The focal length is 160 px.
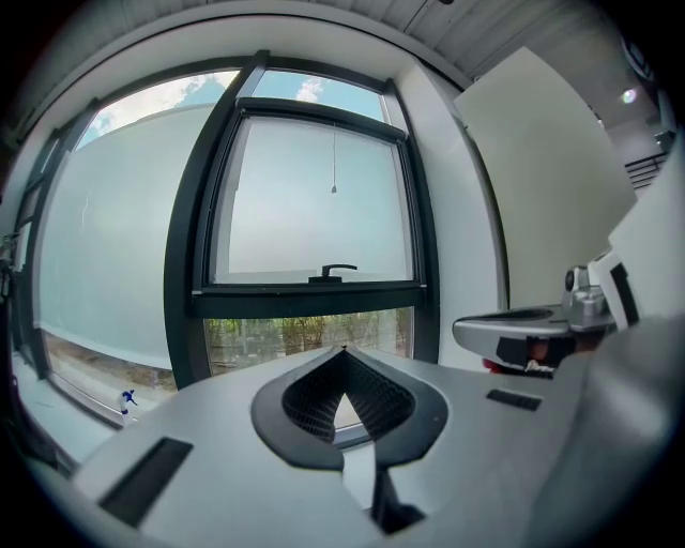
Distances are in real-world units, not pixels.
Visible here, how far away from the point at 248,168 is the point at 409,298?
2.696 ft

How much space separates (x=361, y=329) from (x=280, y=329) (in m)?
0.322

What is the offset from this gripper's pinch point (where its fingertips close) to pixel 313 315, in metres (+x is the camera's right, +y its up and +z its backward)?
(-0.103, -0.084, -0.388)

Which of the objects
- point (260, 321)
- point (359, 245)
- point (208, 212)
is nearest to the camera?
point (208, 212)

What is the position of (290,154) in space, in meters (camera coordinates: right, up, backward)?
(-0.221, 0.494, -0.577)

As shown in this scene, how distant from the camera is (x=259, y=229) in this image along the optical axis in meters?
0.518

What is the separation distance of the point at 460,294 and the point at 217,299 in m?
0.818

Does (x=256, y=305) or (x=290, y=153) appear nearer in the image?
(x=256, y=305)

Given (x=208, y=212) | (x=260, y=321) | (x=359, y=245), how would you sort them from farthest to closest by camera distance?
(x=359, y=245), (x=260, y=321), (x=208, y=212)

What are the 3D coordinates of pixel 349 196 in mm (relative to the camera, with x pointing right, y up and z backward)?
(27, 319, -646)

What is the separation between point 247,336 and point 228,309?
0.144m

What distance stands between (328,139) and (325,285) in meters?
0.685

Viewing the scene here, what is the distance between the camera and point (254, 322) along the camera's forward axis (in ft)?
1.678

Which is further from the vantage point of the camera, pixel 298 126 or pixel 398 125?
pixel 398 125

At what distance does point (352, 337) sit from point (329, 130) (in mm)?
981

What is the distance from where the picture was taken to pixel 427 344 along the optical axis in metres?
0.628

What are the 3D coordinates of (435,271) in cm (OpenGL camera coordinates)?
(38.4, 0.2, -62.3)

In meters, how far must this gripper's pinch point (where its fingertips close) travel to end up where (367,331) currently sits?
0.600

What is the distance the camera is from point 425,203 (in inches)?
25.47

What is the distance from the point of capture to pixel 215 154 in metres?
0.403

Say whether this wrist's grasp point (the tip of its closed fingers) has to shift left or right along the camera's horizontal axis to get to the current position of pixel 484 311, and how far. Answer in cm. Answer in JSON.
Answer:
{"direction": "right", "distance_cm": 45.9}

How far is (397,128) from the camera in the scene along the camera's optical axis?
66.5 cm

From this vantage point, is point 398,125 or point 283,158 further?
point 398,125

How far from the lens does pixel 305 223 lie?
1.882ft

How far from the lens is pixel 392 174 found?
745mm

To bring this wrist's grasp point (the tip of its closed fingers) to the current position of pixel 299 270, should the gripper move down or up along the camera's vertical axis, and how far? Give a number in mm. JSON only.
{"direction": "up", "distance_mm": 59}

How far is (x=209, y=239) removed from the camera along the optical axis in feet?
1.366
